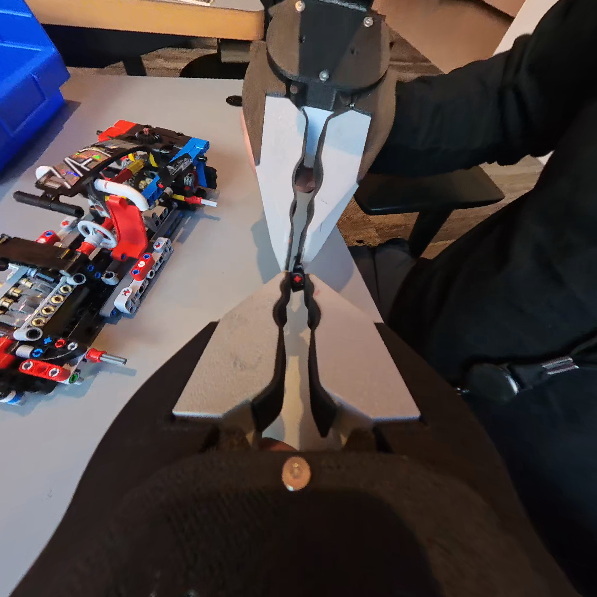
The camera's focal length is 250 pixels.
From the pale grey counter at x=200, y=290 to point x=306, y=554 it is 20.1 centimetres.
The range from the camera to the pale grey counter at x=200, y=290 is 21.6 centimetres.
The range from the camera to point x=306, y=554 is 4.0 centimetres.
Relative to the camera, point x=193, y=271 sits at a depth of 22.5 centimetres.
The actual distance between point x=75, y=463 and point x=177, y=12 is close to 53.1 centimetres.
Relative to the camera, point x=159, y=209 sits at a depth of 23.0 centimetres.
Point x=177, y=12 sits 34.5 centimetres from the camera.
